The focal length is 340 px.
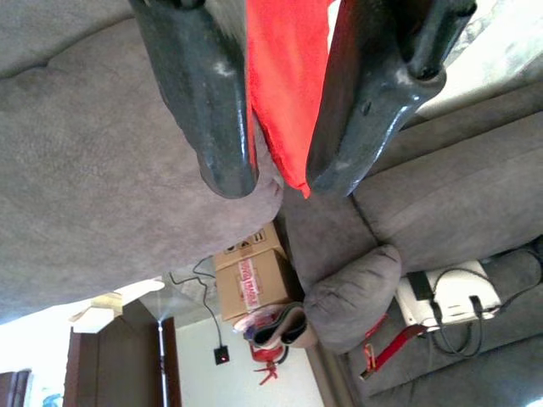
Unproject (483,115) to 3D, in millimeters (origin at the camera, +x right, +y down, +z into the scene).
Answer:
(652, -267, 1037)

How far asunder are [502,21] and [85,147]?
3.763 ft

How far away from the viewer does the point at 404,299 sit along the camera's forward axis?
3.719ft

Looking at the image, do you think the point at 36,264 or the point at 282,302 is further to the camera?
the point at 282,302

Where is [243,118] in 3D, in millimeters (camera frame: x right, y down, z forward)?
(-6, -16, 63)

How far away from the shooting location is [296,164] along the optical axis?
16.66 inches

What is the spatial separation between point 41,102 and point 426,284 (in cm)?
114.0

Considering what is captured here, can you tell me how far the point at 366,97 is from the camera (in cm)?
6.0

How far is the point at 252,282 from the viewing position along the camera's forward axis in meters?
1.116

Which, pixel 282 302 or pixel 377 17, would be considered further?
pixel 282 302

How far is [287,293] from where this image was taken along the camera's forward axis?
1.068 meters

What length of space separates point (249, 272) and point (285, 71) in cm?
89.8

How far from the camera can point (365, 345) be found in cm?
108.1

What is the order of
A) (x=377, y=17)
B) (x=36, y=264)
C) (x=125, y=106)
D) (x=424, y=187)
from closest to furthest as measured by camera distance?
(x=377, y=17)
(x=125, y=106)
(x=36, y=264)
(x=424, y=187)

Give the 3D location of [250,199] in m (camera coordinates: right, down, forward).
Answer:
(-0.026, -0.002, 0.381)

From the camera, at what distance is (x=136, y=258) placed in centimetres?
38.4

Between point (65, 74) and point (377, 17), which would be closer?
point (377, 17)

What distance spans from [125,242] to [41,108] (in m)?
0.151

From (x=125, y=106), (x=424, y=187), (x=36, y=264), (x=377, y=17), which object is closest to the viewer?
(x=377, y=17)

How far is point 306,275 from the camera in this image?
0.908 metres

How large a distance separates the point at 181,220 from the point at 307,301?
0.601 metres

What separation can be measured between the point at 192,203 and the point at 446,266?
1.043m

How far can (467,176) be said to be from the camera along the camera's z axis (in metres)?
0.913
